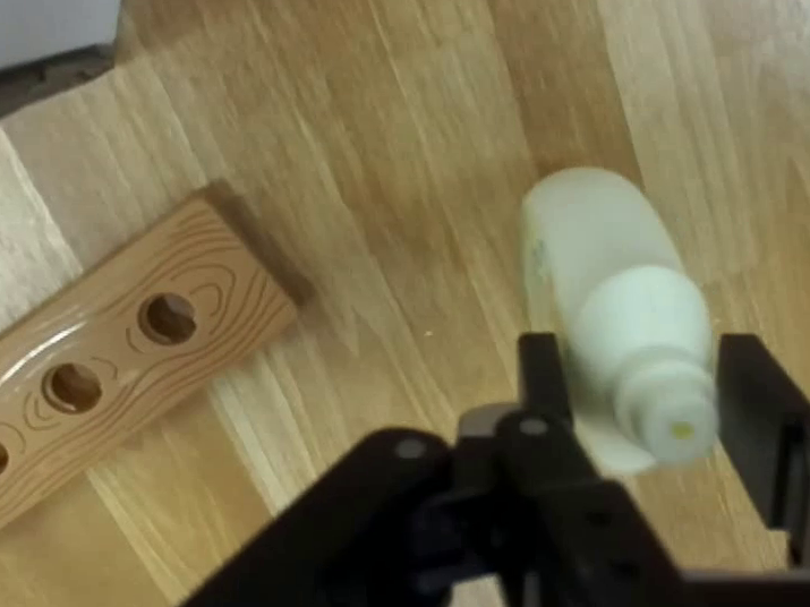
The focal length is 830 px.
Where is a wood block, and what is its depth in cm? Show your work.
Location: (119, 353)
Edges: (25, 317), (115, 445)
Size in pixels = sqrt((115 - 25)^2 + (445 - 317)^2) = 156 px
True size ≈ 3.9 cm
Distance = focal length * true size / size in pixels = 830 * 3.9 / 156 = 20.8 cm
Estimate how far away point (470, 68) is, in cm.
20.2
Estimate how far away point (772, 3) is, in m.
0.210
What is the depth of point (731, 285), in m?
0.236
